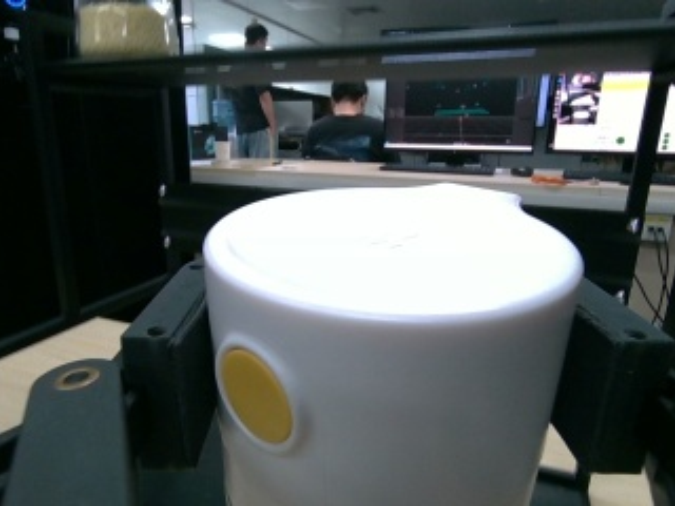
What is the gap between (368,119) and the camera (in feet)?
7.131

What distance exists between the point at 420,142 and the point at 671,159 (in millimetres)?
871

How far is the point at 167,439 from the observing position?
0.071m

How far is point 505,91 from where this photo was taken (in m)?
1.798

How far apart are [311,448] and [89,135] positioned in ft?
5.249

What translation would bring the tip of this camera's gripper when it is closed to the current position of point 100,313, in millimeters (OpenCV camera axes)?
(-183, 38, 225)

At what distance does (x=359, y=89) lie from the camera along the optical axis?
2206mm

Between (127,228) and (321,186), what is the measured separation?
0.659 meters

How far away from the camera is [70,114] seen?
4.605ft

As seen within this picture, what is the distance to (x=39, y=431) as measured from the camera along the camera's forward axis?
56 millimetres

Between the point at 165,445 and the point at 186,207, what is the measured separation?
0.337 m

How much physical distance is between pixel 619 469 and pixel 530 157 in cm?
192.0

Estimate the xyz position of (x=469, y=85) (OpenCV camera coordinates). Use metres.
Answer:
(0.522, -0.664, 1.827)

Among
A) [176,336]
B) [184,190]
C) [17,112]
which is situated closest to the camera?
[176,336]

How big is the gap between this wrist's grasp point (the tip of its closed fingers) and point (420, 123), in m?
1.893

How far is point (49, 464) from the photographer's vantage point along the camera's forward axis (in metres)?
0.051

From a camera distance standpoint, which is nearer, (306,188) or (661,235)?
(661,235)

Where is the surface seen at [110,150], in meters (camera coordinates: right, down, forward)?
(-0.695, -0.313, 1.389)

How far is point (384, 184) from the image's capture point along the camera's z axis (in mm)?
1592

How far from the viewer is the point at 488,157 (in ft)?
6.086

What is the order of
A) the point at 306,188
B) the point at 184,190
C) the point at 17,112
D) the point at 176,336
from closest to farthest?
the point at 176,336
the point at 184,190
the point at 17,112
the point at 306,188

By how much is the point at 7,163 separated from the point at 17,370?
999mm

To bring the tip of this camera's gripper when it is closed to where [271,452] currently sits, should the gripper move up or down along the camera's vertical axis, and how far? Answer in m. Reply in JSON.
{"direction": "down", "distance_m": 0.019}

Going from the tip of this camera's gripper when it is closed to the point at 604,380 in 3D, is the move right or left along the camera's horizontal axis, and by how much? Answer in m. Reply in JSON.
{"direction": "right", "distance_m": 0.033}

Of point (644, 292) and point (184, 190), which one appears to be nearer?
point (184, 190)

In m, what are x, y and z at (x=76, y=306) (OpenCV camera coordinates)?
(-0.187, 0.039, 0.325)
